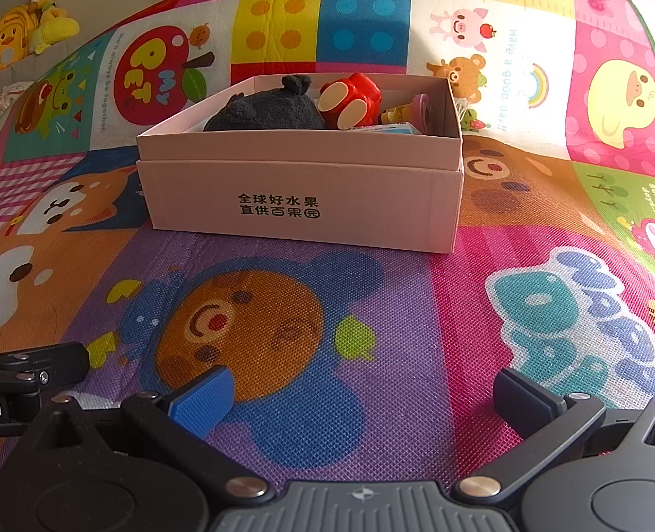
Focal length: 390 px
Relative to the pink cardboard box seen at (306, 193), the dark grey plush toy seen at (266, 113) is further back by 3.3 centimeters.
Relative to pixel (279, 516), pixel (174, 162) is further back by 17.3 centimeters.
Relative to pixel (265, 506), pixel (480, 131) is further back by 35.6 centimeters.
